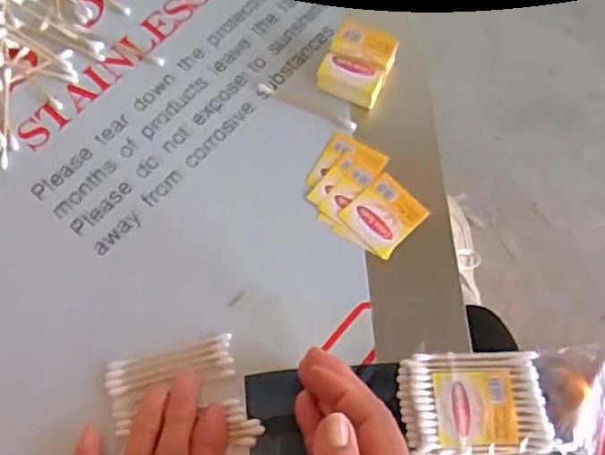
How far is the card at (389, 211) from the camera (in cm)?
40.3
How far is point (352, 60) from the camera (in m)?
0.41
